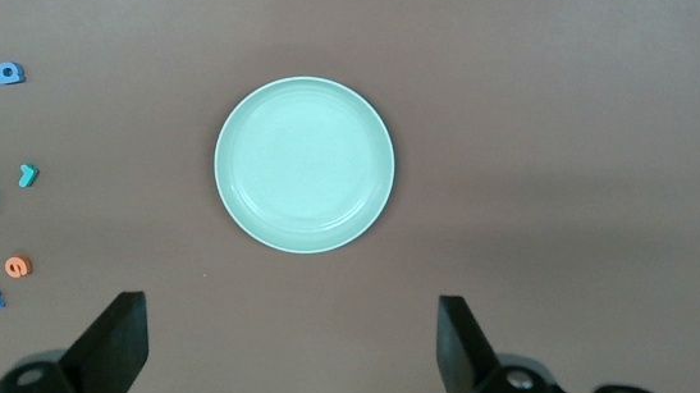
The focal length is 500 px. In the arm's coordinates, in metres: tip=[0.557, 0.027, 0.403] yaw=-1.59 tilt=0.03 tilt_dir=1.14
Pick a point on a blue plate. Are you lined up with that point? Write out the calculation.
Blue plate: at (305, 155)
Where the gripper would land: (327, 142)
Gap right in the picture ≈ -0.026 m
Gap up in the picture ≈ -0.014 m
Picture right, in the arm's axes = (cos(yaw), sin(yaw)) = (cos(-1.59), sin(-1.59)) = (-0.019, -1.000)
Picture up, in the arm's axes = (-sin(yaw), cos(yaw)) = (1.000, -0.019)
Move = gap right × picture right + gap up × picture up = -0.026 × (-0.019, -1.000) + (-0.014) × (1.000, -0.019) = (-0.014, 0.026) m
Target = tip + move = (0.557, 0.027) + (-0.014, 0.026) = (0.543, 0.053) m
Distance to move = √((-0.014)² + 0.026²) = 0.030 m
Lined up (within 0.02 m)? 0.030 ≥ 0.02, so no
